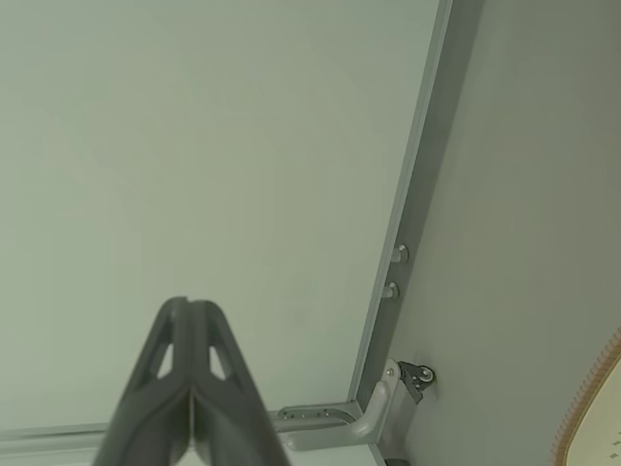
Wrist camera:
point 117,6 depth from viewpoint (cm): 65.8
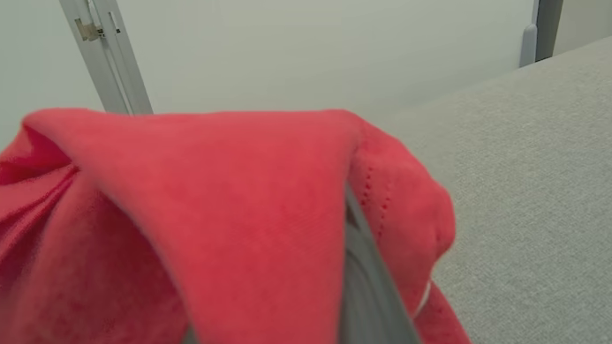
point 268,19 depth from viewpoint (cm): 78.2
